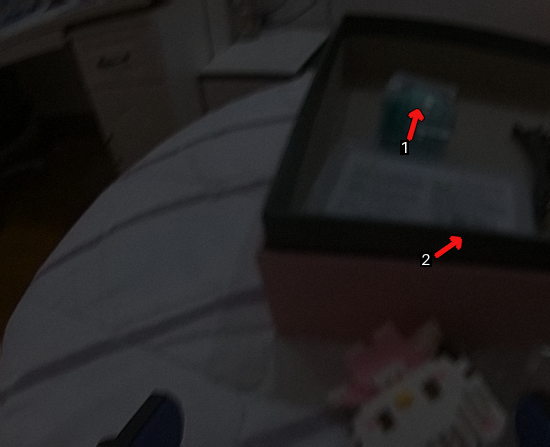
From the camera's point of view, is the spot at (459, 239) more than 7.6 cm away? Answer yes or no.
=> Yes.
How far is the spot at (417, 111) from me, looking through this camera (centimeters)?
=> Roughly 17.0 cm.
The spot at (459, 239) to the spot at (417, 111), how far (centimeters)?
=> Roughly 8.7 cm.
